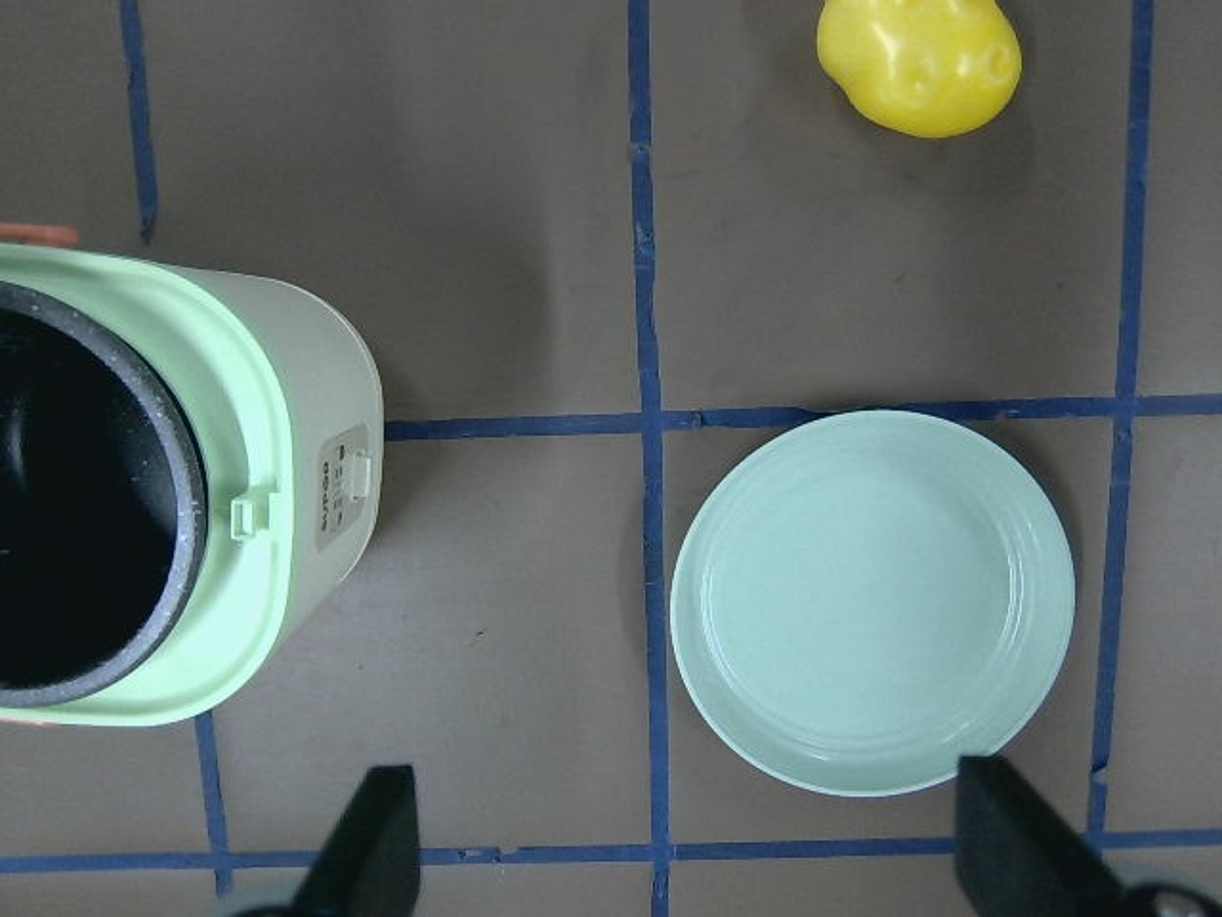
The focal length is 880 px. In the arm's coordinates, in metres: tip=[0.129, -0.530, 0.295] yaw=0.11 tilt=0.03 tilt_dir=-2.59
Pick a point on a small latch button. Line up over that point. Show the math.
Small latch button: pixel (361, 476)
Spot straight below the gripper: (656, 509)
Error right in the image ≈ -0.130 m
Error up in the image ≈ 0.028 m
Image right, in the arm's axes = (cos(yaw), sin(yaw)) = (cos(0.11), sin(0.11)) = (0.994, 0.110)
Image up, in the arm's axes = (-sin(yaw), cos(yaw)) = (-0.110, 0.994)
Move = error right × image right + error up × image up = -0.130 × (0.994, 0.110) + 0.028 × (-0.110, 0.994) = (-0.132, 0.014) m
New position = tip + move = (0.129, -0.530) + (-0.132, 0.014) = (-0.003, -0.516) m
Distance to move = √((-0.132)² + 0.014²) = 0.133 m
Lined up before the move (within 0.02 m)? 0.133 ≥ 0.02, so no
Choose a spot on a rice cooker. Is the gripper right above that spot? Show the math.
Rice cooker: pixel (182, 505)
Spot straight below the gripper: (656, 509)
Error right in the image ≈ -0.149 m
Error up in the image ≈ 0.035 m
Image right, in the arm's axes = (cos(yaw), sin(yaw)) = (cos(0.11), sin(0.11)) = (0.994, 0.110)
Image up, in the arm's axes = (-sin(yaw), cos(yaw)) = (-0.110, 0.994)
Move = error right × image right + error up × image up = -0.149 × (0.994, 0.110) + 0.035 × (-0.110, 0.994) = (-0.152, 0.018) m
New position = tip + move = (0.129, -0.530) + (-0.152, 0.018) = (-0.023, -0.512) m
Distance to move = √((-0.152)² + 0.018²) = 0.153 m
Lined up (within 0.02 m)? 0.153 ≥ 0.02, so no
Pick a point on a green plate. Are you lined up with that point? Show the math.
Green plate: pixel (873, 602)
Spot straight below the gripper: (656, 509)
Error right in the image ≈ 0.111 m
Error up in the image ≈ -0.050 m
Image right, in the arm's axes = (cos(yaw), sin(yaw)) = (cos(0.11), sin(0.11)) = (0.994, 0.110)
Image up, in the arm's axes = (-sin(yaw), cos(yaw)) = (-0.110, 0.994)
Move = error right × image right + error up × image up = 0.111 × (0.994, 0.110) + (-0.050) × (-0.110, 0.994) = (0.116, -0.037) m
New position = tip + move = (0.129, -0.530) + (0.116, -0.037) = (0.245, -0.567) m
Distance to move = √(0.116² + (-0.037)²) = 0.122 m
Lined up (within 0.02 m)? 0.122 ≥ 0.02, so no
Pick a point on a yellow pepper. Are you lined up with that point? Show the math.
Yellow pepper: pixel (917, 63)
Spot straight below the gripper: (656, 509)
Error right in the image ≈ 0.112 m
Error up in the image ≈ 0.201 m
Image right, in the arm's axes = (cos(yaw), sin(yaw)) = (cos(0.11), sin(0.11)) = (0.994, 0.110)
Image up, in the arm's axes = (-sin(yaw), cos(yaw)) = (-0.110, 0.994)
Move = error right × image right + error up × image up = 0.112 × (0.994, 0.110) + 0.201 × (-0.110, 0.994) = (0.089, 0.212) m
New position = tip + move = (0.129, -0.530) + (0.089, 0.212) = (0.218, -0.318) m
Distance to move = √(0.089² + 0.212²) = 0.230 m
Lined up (within 0.02 m)? 0.230 ≥ 0.02, so no
